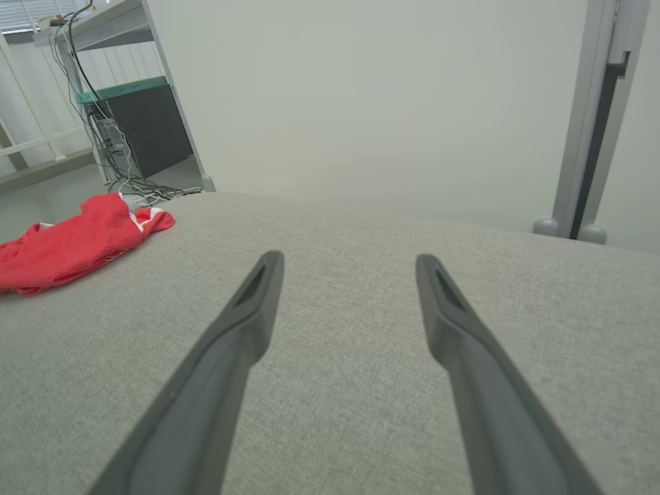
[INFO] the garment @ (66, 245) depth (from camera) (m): 0.391
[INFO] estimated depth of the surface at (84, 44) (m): 1.398
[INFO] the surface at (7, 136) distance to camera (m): 2.281
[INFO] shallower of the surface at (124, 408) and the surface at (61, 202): surface at (124, 408)
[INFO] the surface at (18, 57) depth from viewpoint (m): 2.198
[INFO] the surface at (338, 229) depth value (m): 0.382
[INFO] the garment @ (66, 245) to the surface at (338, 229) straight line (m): 0.309
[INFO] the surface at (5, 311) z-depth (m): 0.353
